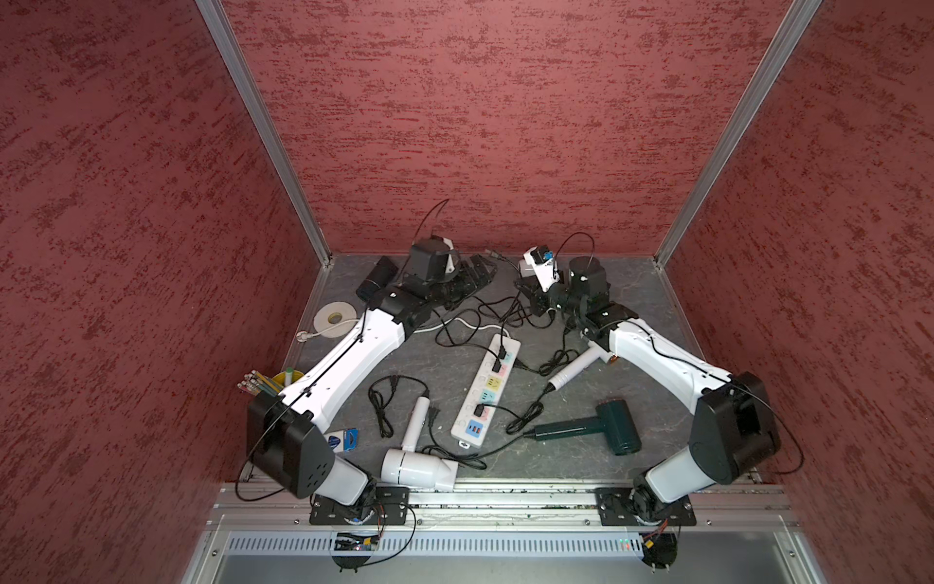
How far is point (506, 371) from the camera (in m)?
0.925
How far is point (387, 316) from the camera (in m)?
0.536
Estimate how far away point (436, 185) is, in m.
1.041
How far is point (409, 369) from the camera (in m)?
0.959
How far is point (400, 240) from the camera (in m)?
1.215
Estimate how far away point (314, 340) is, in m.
1.016
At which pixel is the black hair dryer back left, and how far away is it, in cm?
(371, 288), 107.4 cm
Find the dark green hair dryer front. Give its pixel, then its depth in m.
(613, 416), 0.835 m
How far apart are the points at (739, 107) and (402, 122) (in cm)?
83.8
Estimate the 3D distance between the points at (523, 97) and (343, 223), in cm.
68.2
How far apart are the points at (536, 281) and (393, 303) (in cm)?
31.8
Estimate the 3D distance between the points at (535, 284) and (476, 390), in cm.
33.0
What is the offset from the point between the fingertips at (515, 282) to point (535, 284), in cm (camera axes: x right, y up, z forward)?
3.5, -0.8, -8.3
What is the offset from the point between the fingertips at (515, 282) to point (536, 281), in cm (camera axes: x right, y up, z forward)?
3.5, -0.1, -9.3
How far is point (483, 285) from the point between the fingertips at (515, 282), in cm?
16.6
